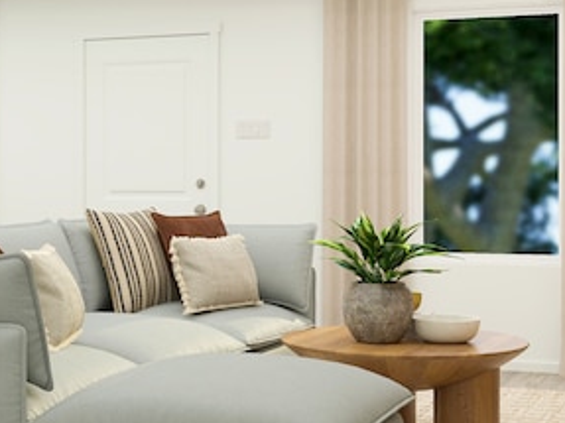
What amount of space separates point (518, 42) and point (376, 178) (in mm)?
1209

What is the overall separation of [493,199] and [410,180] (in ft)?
2.32

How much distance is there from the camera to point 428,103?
7756 millimetres

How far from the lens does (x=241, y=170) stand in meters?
7.75

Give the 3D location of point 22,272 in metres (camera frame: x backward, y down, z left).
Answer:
(-3.46, 0.17, 0.71)

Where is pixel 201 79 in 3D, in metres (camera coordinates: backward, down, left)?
(-7.81, -0.81, 0.50)

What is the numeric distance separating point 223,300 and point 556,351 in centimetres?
252

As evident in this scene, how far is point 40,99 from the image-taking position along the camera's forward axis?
26.8 ft

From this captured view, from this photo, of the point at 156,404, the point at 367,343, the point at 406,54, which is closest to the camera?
the point at 156,404

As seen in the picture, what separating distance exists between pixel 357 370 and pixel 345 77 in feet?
12.3

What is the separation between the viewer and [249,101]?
25.4ft

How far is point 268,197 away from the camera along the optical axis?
7705 mm

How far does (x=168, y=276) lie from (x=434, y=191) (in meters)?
2.66

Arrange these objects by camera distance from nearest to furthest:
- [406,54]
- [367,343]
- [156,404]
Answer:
[156,404] → [367,343] → [406,54]

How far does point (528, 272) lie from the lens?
7.28 metres

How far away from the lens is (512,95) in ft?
25.9

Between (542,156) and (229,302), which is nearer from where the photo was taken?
(229,302)

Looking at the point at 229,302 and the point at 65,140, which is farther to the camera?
the point at 65,140

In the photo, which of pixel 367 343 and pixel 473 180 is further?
pixel 473 180

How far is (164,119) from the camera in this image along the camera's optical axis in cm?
791

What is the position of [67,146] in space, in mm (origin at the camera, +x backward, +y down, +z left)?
(-8095, -418, 1379)

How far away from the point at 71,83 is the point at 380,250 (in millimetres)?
3865

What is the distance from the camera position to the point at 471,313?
290 inches
